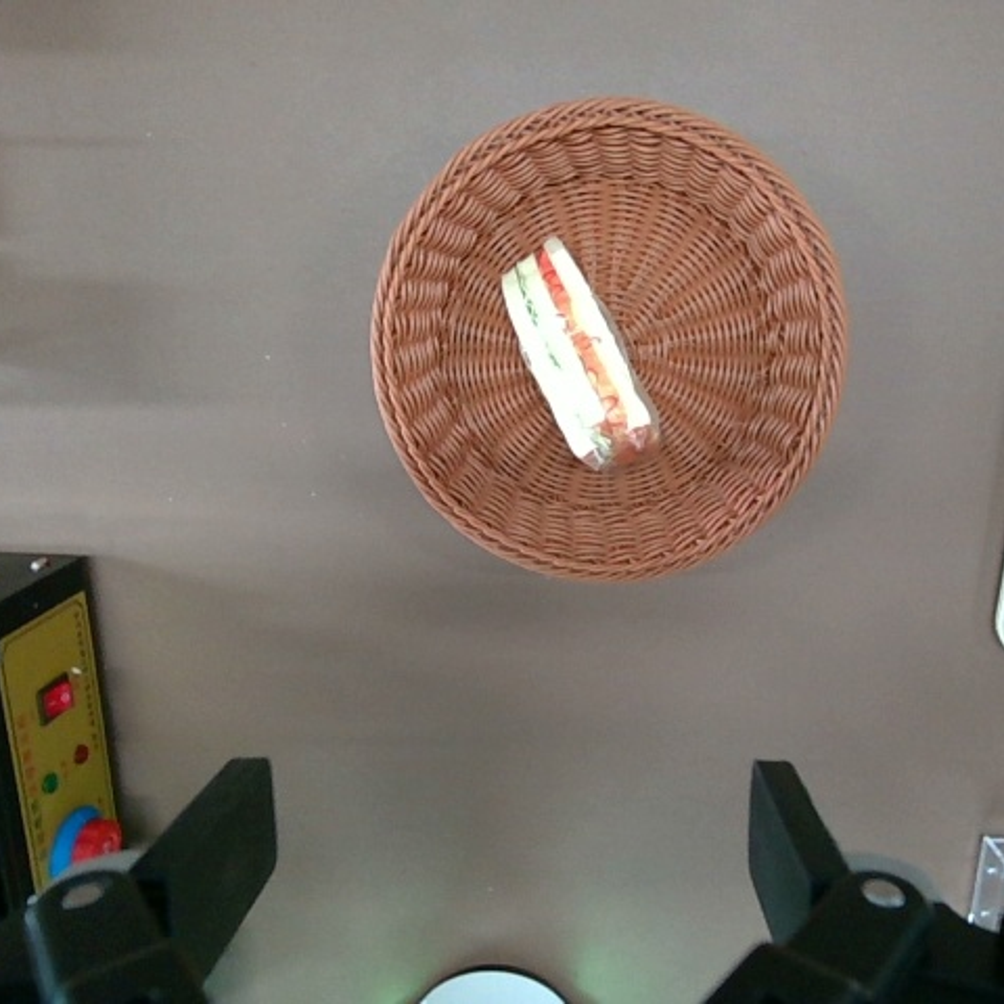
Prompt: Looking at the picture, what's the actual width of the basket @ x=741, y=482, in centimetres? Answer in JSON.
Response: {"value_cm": 29.2}

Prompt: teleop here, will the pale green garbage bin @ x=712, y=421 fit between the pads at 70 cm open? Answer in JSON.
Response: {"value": null}

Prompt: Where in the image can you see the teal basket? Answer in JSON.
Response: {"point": null}

